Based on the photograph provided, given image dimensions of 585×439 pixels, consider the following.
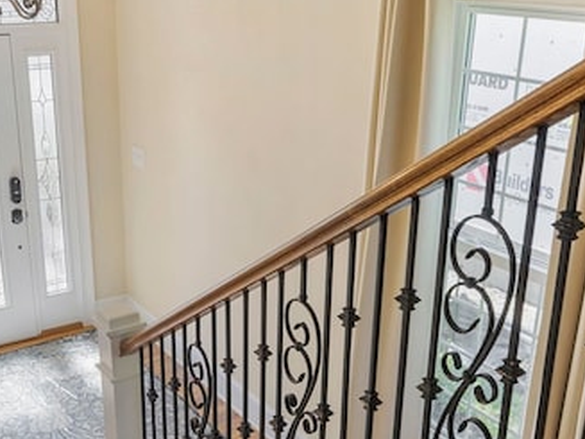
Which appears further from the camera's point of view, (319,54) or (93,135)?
(93,135)

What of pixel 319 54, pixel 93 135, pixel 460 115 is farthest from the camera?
pixel 93 135

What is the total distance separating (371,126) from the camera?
3.33m

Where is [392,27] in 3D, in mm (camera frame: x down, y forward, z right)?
(-731, 3139, 381)

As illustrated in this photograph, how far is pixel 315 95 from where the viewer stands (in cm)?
392

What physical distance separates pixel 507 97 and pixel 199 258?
2.63 metres

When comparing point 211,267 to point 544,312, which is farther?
point 211,267

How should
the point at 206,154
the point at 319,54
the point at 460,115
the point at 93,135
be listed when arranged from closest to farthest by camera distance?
the point at 460,115 → the point at 319,54 → the point at 206,154 → the point at 93,135

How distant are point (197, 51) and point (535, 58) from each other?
2401 millimetres

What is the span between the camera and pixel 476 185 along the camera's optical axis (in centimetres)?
325

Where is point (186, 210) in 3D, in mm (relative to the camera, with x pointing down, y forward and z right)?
(-58, 5246, -694)

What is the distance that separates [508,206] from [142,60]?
3.16 m

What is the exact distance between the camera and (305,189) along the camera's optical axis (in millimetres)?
4102

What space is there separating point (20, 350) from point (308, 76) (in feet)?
10.8

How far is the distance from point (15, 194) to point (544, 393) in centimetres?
485

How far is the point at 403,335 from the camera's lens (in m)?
1.78

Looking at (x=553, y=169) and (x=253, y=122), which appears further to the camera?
(x=253, y=122)

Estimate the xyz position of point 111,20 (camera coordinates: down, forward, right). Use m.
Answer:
(-1.41, 5.70, -1.28)

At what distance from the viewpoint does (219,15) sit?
4.58 metres

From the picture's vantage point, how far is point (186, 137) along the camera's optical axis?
510 cm

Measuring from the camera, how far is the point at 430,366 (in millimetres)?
1749

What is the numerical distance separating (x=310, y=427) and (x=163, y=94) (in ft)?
11.2

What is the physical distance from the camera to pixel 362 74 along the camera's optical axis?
3614 millimetres
